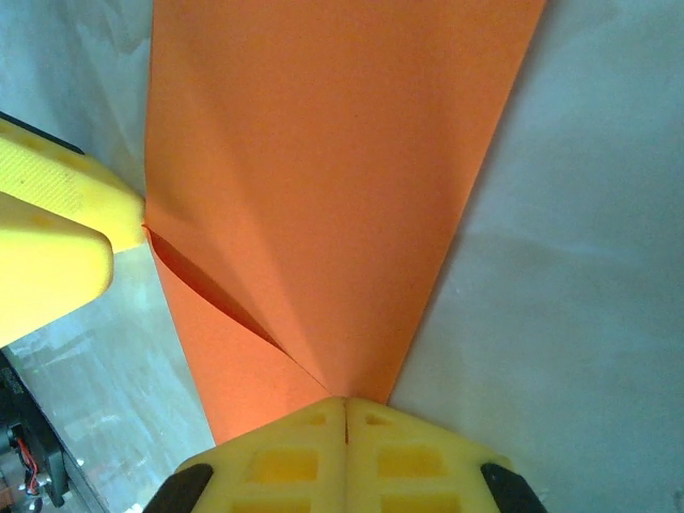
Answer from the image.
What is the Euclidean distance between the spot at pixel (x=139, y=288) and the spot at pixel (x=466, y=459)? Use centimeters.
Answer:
About 13.1 centimeters.
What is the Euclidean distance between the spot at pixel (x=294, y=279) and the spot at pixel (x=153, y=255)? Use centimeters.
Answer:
About 6.4 centimeters.
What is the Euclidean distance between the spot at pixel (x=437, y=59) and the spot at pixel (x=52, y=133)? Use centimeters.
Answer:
About 17.9 centimeters.
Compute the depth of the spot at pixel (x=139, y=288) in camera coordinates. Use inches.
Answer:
About 6.1 inches.
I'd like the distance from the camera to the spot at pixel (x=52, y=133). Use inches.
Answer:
About 6.9 inches.
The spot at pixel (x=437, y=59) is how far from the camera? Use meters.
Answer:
About 0.063 meters.
